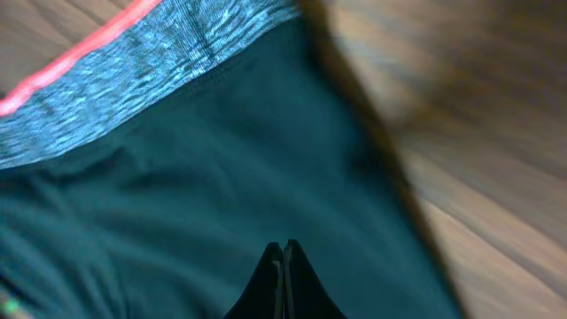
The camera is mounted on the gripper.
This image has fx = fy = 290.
Depth reading at the dark cloth seen at (222,177)? Answer: about 0.146m
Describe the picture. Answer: A blurry close-up shows dark teal fabric with a lighter textured band and a pinkish-red stripe, lying on a brown, wood-like surface, with a black gripper tip at the bottom.
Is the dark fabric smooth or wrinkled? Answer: somewhat wrinkled
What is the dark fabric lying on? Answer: a brown, wood-like surface
From where this photo was taken, how far away is the spot at (497,206)? Answer: about 0.106m
Compute the depth of the waistband seen at (133,80) in camera coordinates. Answer: about 0.146m
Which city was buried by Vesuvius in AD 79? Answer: Pompeii was buried when Vesuvius erupted in AD 79.
